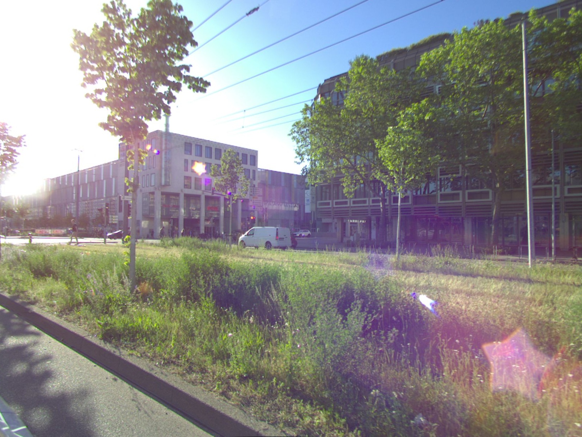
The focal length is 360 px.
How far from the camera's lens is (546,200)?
32358 mm

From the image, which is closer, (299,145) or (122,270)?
(122,270)

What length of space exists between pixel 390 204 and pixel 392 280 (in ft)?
108

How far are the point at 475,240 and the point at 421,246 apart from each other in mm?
5545

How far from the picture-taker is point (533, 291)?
7.57 meters

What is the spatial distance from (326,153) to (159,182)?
47.7m

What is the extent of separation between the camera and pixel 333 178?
1543 inches

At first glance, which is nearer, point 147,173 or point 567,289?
point 567,289

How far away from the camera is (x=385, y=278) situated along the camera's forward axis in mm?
8868

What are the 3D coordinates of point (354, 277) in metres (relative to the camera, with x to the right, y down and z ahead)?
(1.58, 1.44, 9.18)

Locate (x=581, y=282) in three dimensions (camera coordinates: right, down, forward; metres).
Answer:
(7.31, 1.55, 9.45)

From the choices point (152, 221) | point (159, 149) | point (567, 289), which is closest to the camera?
point (567, 289)

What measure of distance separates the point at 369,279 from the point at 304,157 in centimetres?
3071

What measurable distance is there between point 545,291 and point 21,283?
1170 cm

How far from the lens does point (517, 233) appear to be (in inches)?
1432

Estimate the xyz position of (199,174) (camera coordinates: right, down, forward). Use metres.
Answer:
(-19.85, -9.21, 77.95)

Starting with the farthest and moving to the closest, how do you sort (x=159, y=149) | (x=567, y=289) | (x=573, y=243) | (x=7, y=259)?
(x=159, y=149)
(x=573, y=243)
(x=7, y=259)
(x=567, y=289)

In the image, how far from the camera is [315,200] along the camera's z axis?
46.5 metres

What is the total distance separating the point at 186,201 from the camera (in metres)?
79.1

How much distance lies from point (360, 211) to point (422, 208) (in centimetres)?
715

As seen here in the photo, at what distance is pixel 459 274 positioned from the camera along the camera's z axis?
1090cm

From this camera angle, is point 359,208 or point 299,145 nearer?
point 299,145

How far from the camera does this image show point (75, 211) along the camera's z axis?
60576 mm
